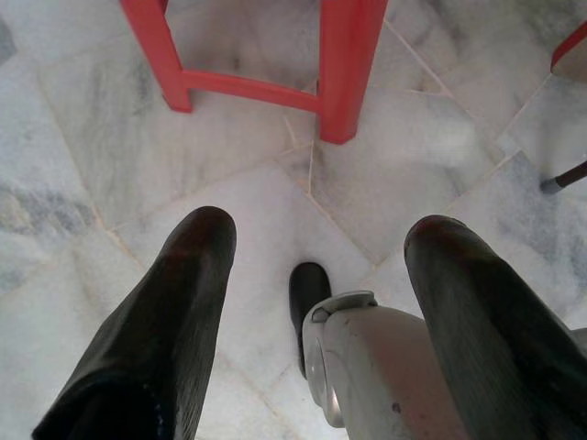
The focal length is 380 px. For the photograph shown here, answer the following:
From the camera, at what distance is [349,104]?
523 mm

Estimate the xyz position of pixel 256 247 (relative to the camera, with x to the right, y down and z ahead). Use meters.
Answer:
(-0.069, 0.049, 0.648)

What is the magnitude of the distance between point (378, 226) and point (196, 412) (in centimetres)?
60.4

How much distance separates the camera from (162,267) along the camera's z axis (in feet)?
0.236

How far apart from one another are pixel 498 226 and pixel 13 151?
879 millimetres

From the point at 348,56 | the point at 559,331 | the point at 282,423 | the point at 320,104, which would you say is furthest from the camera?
the point at 282,423

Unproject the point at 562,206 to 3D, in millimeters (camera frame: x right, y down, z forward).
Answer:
(482, -24, 665)

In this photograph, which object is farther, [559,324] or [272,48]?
[272,48]

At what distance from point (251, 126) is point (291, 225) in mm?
189

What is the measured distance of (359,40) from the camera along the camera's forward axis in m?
0.385

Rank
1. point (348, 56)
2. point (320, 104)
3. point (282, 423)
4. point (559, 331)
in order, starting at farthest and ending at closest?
1. point (282, 423)
2. point (320, 104)
3. point (348, 56)
4. point (559, 331)

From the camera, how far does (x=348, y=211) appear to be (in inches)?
25.85

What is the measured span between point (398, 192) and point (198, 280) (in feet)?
2.056

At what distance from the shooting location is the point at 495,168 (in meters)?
0.669

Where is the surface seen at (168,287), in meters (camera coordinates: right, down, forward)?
(-0.023, 0.012, 0.066)

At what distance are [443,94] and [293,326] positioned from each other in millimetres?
497

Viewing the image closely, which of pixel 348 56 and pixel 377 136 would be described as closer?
pixel 348 56

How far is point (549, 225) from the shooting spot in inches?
26.09

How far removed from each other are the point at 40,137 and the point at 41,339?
0.357m

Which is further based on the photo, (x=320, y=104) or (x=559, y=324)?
(x=320, y=104)

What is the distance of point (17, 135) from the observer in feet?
2.175

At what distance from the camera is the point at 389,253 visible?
25.69 inches

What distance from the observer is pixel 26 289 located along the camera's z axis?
642mm
